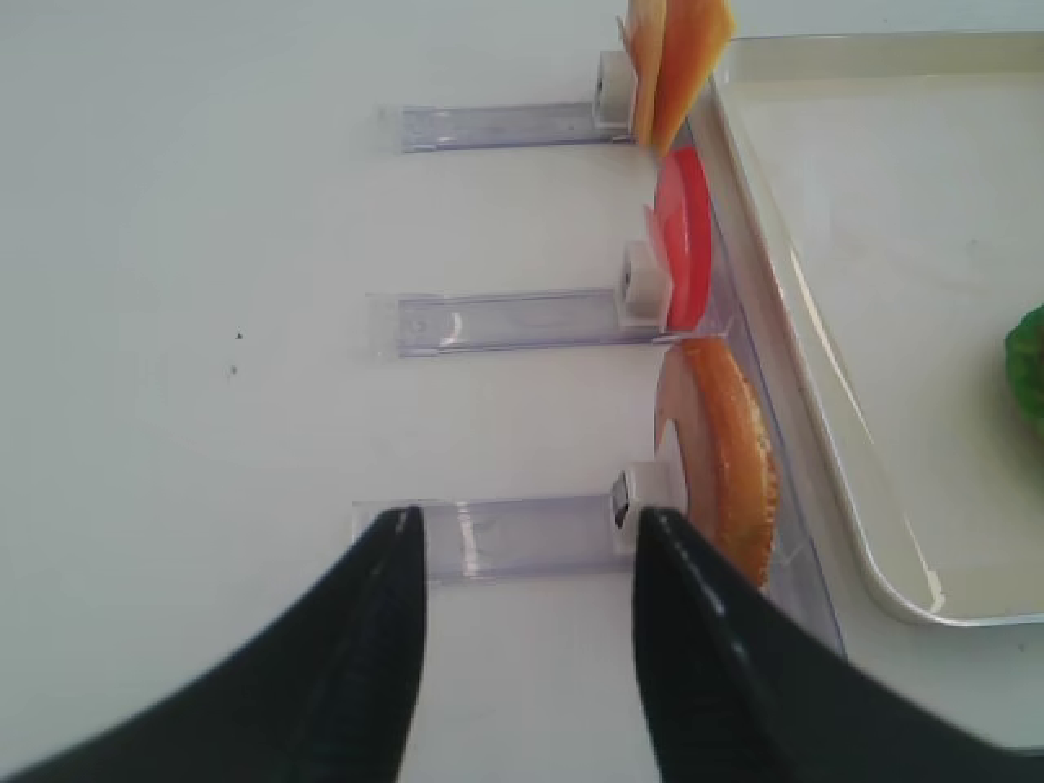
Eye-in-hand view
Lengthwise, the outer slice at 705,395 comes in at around eighty-four millimetres.
